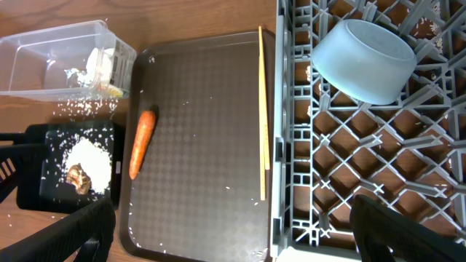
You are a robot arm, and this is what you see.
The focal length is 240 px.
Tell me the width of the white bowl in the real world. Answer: 10.1 centimetres
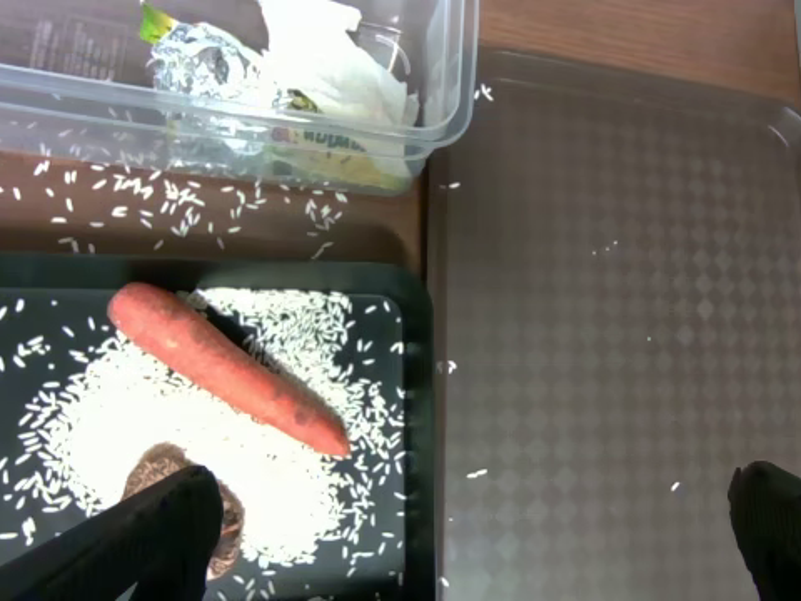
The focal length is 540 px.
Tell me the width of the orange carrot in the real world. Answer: 2.3 centimetres
